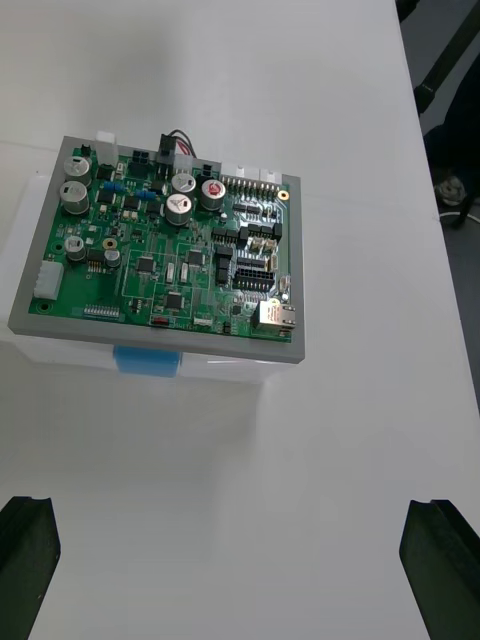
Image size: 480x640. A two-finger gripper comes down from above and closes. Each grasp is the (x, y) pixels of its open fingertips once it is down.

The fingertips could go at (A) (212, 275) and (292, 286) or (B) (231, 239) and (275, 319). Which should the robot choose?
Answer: A

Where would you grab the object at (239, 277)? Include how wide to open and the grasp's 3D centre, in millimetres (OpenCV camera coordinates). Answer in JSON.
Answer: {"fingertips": [[252, 297], [253, 260]], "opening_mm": 30, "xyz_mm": [13, -30, 279]}

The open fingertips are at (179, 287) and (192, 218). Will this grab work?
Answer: No

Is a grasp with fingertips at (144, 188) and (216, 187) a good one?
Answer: No

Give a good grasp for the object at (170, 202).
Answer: [[169, 170], [196, 239]]

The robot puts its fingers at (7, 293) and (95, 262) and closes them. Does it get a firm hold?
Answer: No

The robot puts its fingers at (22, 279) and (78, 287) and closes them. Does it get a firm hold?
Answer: Yes

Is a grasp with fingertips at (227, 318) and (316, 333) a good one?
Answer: Yes

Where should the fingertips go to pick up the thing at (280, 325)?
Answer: [[240, 314], [304, 326]]

